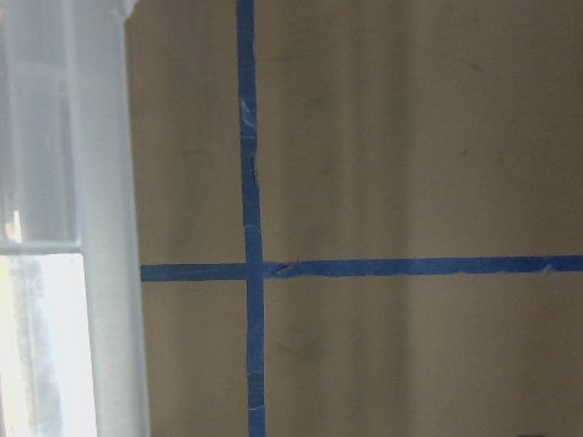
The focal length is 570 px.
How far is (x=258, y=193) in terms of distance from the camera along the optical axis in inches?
12.97

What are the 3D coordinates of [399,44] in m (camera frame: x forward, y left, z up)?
(0.325, -0.060, 0.097)

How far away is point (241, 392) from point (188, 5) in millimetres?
223

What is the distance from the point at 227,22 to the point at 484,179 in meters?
0.171

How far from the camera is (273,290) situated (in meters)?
0.335

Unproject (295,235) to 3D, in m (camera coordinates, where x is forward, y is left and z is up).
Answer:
(0.332, -0.002, -0.010)

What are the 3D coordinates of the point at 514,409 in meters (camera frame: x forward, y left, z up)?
(0.347, -0.138, -0.118)

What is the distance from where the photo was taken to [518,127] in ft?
1.087

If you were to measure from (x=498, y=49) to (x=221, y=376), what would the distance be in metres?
0.248

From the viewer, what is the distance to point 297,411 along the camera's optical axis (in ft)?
1.123

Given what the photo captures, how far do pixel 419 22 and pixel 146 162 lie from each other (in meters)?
0.172

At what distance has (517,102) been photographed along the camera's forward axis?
330mm

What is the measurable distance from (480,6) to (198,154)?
7.02 inches

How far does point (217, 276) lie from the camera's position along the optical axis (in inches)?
13.11

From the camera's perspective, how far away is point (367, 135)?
0.329 m

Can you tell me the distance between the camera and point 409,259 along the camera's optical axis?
0.336 m

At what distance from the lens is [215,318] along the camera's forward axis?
33.5 centimetres

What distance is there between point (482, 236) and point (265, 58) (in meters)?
0.162
